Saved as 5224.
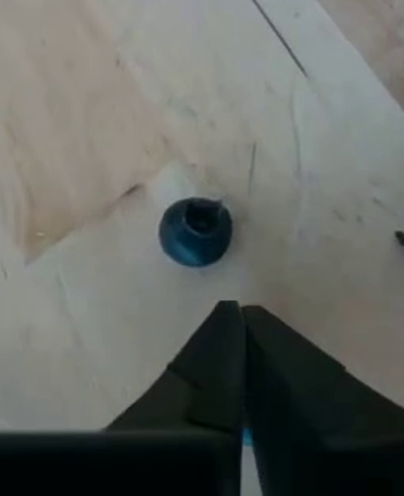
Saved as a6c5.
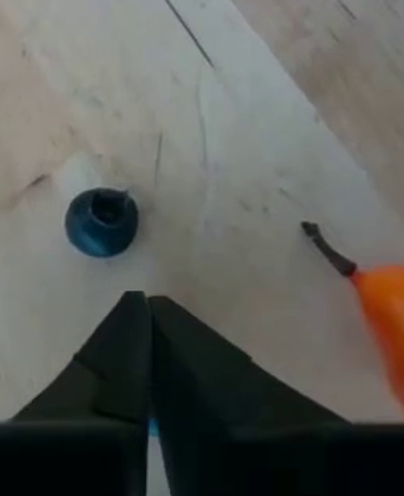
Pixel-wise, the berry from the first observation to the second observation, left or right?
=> Left.
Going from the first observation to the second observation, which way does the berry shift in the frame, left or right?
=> Left.
